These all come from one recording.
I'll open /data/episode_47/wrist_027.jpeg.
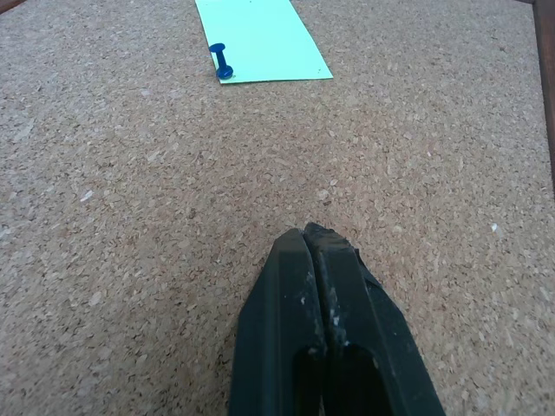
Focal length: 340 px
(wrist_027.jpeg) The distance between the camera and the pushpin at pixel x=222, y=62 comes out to 146 mm.
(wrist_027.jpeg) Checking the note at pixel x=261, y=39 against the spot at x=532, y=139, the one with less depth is the spot at x=532, y=139.
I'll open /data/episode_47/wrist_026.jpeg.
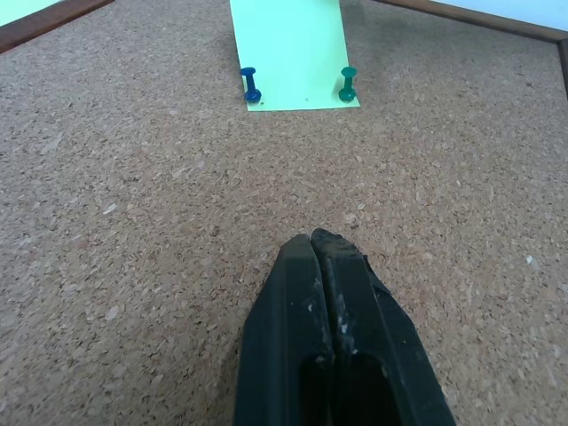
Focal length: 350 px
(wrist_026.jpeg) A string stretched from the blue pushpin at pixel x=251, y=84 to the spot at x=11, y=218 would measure 101 mm.
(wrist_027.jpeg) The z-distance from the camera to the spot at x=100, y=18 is 172 mm.
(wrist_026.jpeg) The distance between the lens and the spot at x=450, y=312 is 100 mm.
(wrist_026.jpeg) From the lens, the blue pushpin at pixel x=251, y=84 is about 151 mm away.
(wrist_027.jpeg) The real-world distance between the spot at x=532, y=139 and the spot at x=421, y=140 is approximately 50 mm.
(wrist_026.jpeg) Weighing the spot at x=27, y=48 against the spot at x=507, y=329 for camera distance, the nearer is the spot at x=507, y=329.
